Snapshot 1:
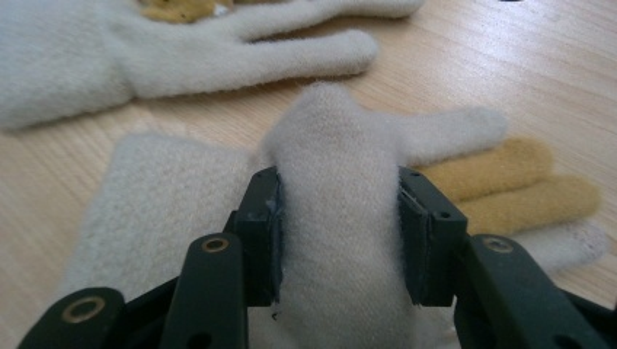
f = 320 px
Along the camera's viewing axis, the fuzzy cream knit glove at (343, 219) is 8 centimeters out.
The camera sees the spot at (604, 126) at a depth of 14 centimeters.
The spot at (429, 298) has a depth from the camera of 7 centimeters.
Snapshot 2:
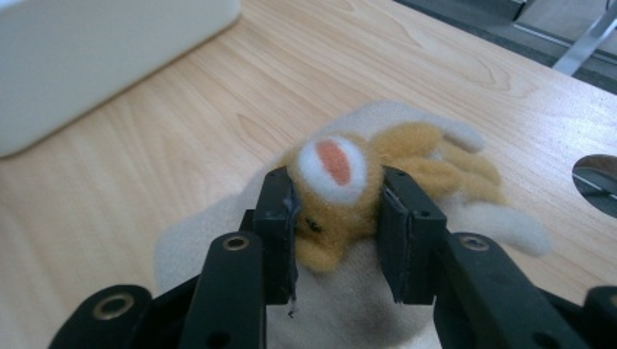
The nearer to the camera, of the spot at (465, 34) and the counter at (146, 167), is the counter at (146, 167).
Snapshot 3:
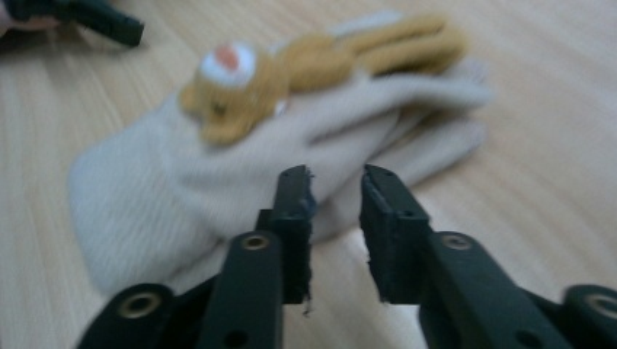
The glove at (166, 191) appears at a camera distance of 13 centimeters.
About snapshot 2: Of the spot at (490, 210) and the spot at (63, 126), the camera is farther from the spot at (63, 126).
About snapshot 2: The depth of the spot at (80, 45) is 22 centimeters.
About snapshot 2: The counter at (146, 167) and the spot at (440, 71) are 24 centimeters apart.
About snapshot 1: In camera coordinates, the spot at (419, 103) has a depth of 14 centimeters.
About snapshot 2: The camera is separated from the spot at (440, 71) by 26 centimeters.
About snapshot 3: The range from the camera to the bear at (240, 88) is 12 centimeters.
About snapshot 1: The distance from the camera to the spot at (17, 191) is 12 centimeters.
